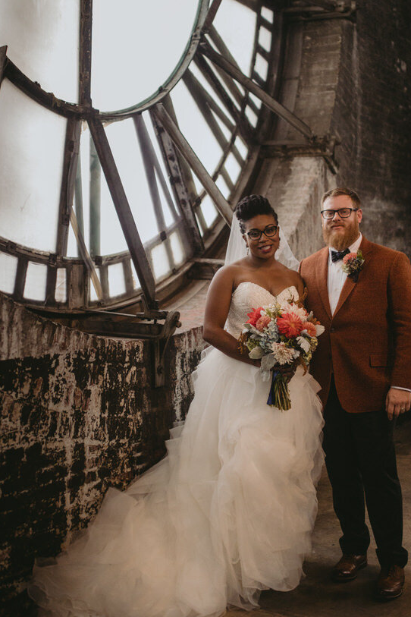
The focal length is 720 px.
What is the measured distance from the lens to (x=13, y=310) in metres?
2.90

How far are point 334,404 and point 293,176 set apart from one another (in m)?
2.68

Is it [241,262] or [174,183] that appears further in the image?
[174,183]

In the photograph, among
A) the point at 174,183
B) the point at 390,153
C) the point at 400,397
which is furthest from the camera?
the point at 390,153

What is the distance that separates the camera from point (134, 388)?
3.65m

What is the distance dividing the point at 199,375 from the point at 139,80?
1972 mm

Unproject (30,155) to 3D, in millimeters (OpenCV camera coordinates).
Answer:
(-909, -796, 3703)

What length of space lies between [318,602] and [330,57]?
4.18 m

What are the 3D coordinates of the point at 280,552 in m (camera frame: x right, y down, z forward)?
(0.32, 1.05, 3.22)

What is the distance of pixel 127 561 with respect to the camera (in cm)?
315

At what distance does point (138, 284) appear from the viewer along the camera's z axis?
14.7ft

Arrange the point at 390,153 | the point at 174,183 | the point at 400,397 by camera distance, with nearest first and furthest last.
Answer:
the point at 400,397 → the point at 174,183 → the point at 390,153

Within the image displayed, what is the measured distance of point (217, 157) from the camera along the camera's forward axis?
17.5 ft

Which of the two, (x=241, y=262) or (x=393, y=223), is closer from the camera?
(x=241, y=262)

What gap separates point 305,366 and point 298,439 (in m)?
0.33

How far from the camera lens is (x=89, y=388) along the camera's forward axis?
335cm

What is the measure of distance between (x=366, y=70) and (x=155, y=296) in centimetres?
350

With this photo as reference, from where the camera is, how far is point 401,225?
22.7 feet

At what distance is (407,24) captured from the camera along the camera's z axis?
7013 millimetres

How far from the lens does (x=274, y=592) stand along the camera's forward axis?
334 cm

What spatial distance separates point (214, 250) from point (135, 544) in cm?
256

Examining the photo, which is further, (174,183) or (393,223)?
(393,223)

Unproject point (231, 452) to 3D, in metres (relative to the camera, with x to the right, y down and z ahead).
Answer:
(0.12, 0.65, 3.33)
